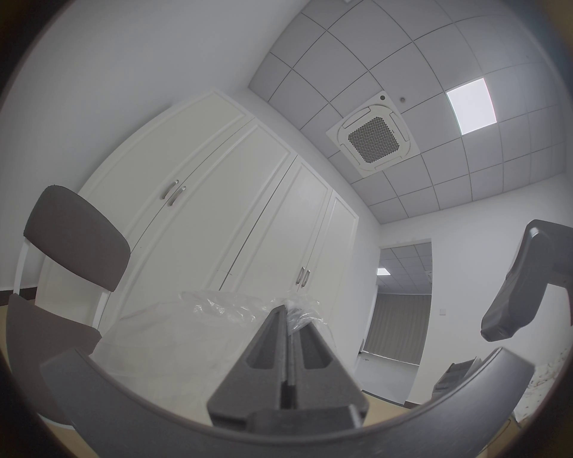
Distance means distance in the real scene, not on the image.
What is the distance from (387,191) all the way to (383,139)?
92.5 cm

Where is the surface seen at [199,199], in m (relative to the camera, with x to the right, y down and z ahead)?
(-0.396, -0.137, 0.634)

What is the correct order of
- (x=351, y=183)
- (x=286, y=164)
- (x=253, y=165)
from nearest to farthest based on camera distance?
(x=253, y=165)
(x=286, y=164)
(x=351, y=183)

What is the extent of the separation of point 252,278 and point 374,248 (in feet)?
8.413

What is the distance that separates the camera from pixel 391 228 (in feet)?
8.622

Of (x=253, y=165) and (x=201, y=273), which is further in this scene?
(x=253, y=165)

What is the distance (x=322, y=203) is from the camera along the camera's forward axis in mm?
1089

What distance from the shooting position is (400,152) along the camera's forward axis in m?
1.563

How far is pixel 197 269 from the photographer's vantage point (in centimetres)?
58.4

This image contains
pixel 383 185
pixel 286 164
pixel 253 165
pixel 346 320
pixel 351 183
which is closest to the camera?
pixel 253 165

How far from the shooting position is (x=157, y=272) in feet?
1.603

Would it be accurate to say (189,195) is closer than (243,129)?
Yes

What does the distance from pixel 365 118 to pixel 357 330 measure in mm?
2882

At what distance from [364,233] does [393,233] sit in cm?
70.0

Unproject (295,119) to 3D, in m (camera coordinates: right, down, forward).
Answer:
(0.122, -1.538, 1.879)

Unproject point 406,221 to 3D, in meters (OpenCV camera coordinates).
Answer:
(2.212, -0.148, 2.404)

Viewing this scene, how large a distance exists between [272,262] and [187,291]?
0.423 m

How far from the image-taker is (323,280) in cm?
96.8

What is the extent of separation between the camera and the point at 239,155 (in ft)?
2.572

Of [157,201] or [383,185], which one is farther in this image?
[383,185]

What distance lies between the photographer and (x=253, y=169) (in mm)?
819

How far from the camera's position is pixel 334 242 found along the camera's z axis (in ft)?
3.568

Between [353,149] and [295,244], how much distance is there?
1753 millimetres
